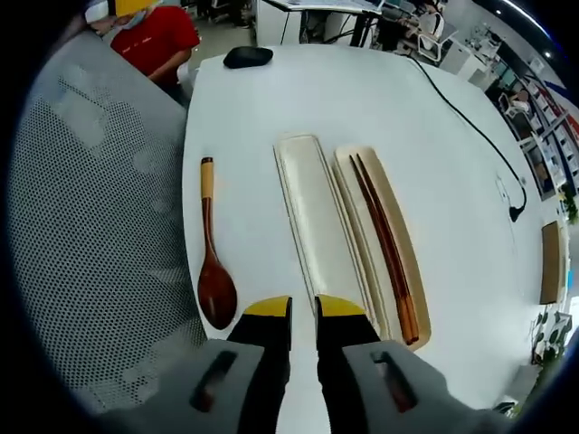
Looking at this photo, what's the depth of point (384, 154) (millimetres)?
Looks like 234mm.
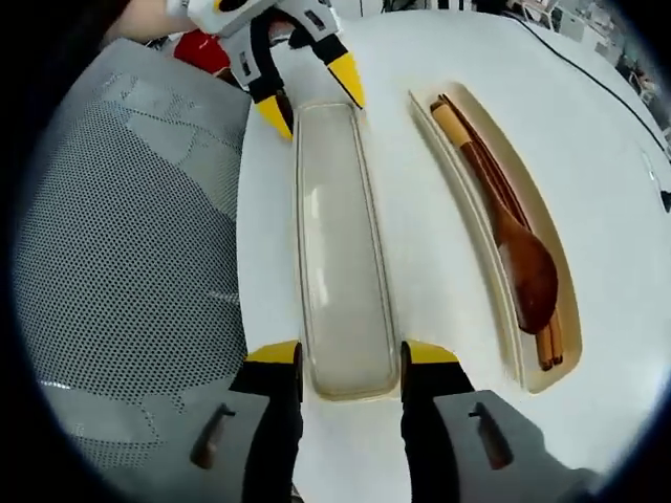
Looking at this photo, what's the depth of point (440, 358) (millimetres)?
Looks like 84mm.
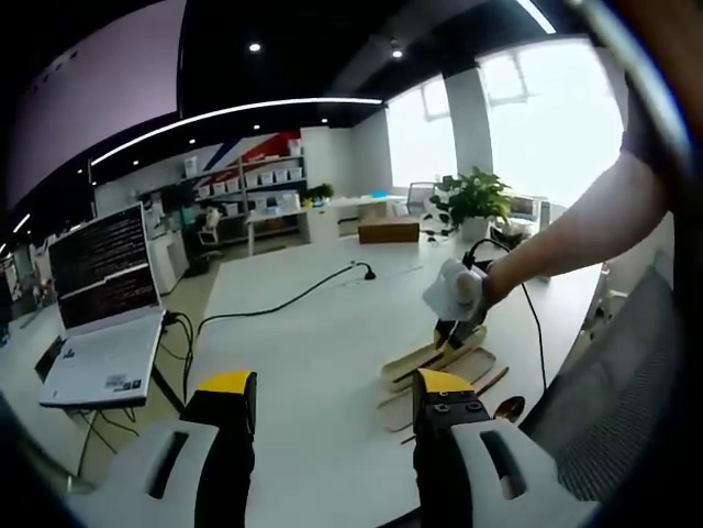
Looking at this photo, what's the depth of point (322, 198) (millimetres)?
Looks like 3482mm.
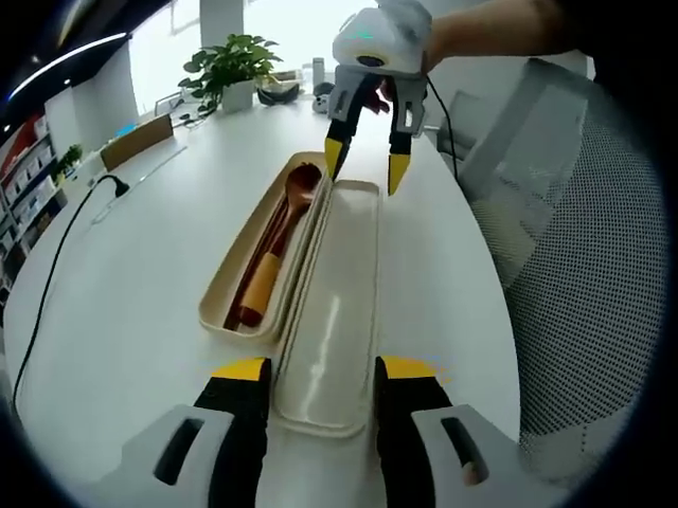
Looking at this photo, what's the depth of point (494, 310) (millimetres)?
Looks like 141mm.
